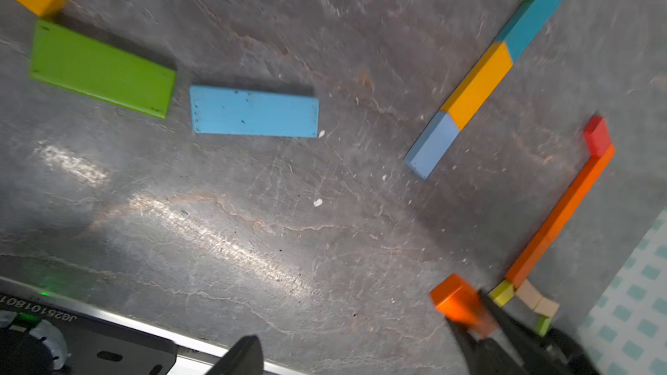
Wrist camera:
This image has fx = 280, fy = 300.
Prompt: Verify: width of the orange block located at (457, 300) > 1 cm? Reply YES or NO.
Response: YES

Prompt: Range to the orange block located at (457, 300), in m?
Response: The depth is 0.228 m.

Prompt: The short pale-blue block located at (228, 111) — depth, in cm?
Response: 19.6 cm or so.

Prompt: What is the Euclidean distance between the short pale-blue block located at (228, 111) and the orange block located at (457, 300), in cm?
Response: Approximately 21.8 cm.

